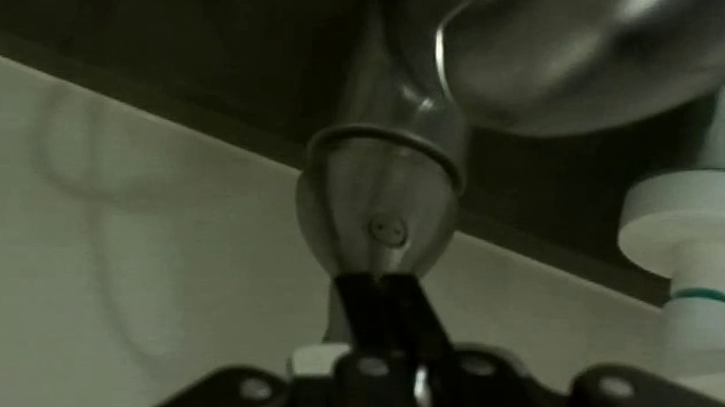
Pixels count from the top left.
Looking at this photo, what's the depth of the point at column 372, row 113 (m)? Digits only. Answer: 0.249
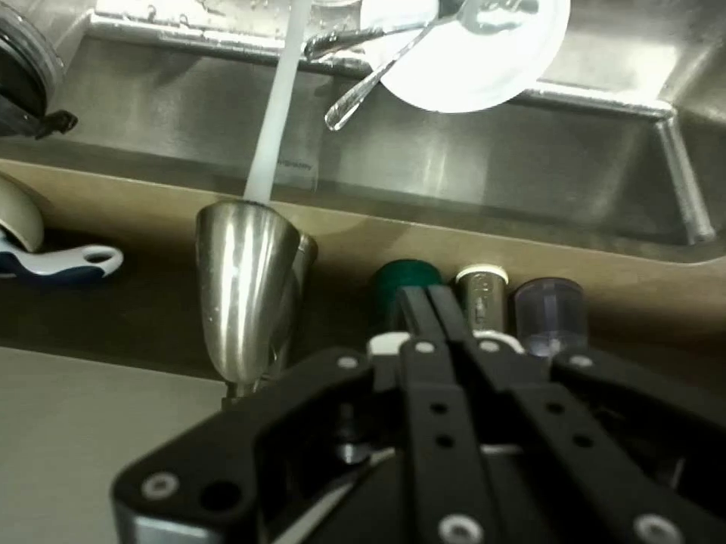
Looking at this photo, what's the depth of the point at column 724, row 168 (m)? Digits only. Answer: 0.483
